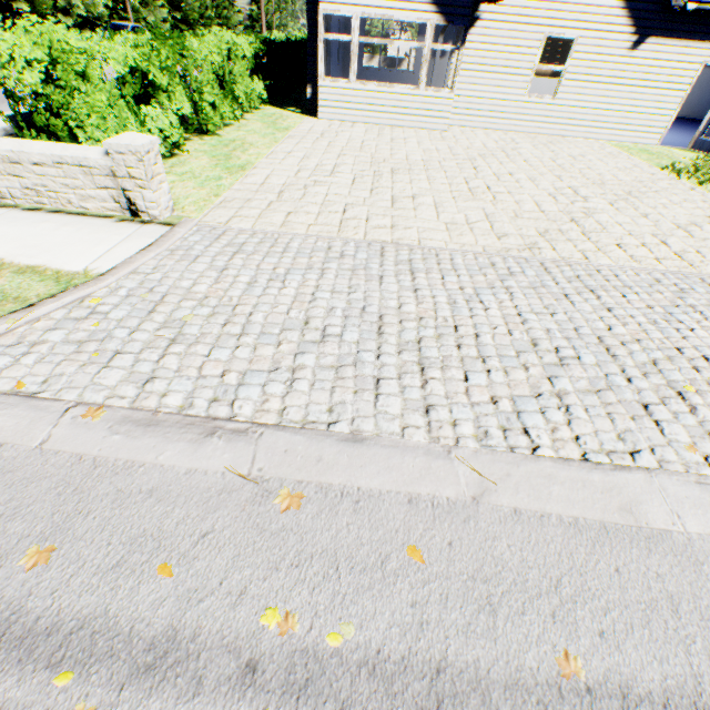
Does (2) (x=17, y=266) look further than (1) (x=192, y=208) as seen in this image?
No

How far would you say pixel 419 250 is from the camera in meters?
4.77

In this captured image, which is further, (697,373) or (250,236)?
(250,236)

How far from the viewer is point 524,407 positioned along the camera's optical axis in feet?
8.95

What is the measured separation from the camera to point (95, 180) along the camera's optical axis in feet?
14.6

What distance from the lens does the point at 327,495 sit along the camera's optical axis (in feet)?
6.97

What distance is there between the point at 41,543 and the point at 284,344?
1921mm

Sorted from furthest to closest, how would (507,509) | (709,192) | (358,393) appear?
1. (709,192)
2. (358,393)
3. (507,509)

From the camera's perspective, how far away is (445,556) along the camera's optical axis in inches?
75.4

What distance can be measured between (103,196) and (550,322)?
18.3 feet

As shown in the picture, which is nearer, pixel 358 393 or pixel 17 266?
pixel 358 393

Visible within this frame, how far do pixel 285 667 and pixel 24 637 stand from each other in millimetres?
1151

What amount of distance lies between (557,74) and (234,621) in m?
15.6

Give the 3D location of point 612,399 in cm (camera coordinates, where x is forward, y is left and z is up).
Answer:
(284, -206, -36)

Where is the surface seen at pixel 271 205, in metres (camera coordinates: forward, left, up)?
(5.59, 1.32, 2.35)

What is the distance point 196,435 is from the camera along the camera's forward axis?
7.77 ft

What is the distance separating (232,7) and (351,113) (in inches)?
2279

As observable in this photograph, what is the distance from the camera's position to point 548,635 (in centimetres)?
169

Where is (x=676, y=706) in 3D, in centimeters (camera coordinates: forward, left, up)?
(154, -139, -152)

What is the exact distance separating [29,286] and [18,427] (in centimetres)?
176

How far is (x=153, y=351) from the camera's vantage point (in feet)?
9.57

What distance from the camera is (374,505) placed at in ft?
6.88

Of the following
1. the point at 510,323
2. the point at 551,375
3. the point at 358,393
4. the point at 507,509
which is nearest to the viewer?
the point at 507,509
